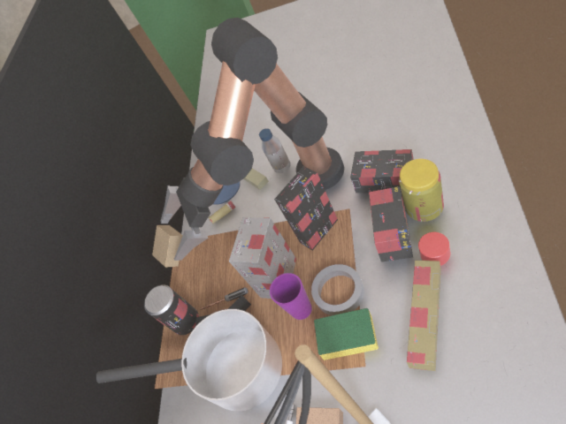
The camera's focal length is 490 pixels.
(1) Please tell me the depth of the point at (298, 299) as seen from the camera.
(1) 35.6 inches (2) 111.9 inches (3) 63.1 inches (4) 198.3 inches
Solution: (1) 35.6 inches
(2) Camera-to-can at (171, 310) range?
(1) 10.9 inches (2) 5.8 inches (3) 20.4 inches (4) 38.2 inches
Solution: (4) 38.2 inches
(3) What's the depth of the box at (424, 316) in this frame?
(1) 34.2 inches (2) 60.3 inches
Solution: (1) 34.2 inches
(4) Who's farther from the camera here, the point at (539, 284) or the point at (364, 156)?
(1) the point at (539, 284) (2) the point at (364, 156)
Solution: (2) the point at (364, 156)
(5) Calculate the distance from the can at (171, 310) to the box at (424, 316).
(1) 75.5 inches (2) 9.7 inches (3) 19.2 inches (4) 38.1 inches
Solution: (3) 19.2 inches
